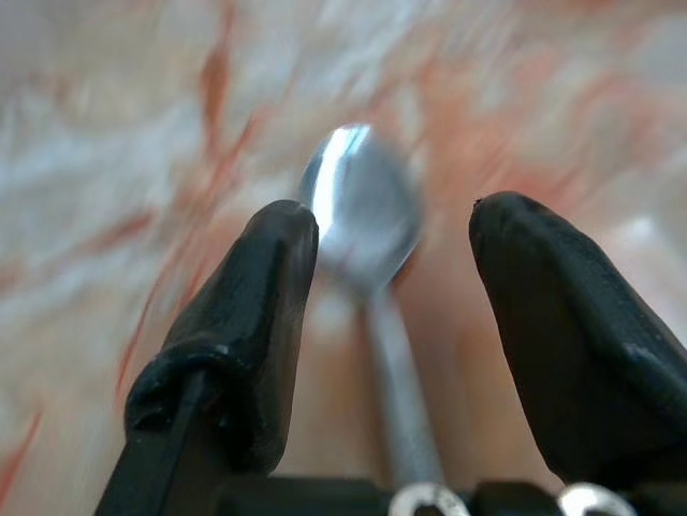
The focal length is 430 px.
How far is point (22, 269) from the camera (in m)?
0.169
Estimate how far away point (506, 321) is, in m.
0.086
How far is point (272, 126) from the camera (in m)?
0.206
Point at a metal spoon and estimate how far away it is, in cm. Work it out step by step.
Location: (359, 196)
Endpoints: (337, 129), (438, 455)
Size in the image = √((438 − 337)² + (455 − 129)²) = 341 px
True size ≈ 10.2 cm
Depth = focal length × true size / size in the image = 430 × 10.2 / 341 = 12.9 cm
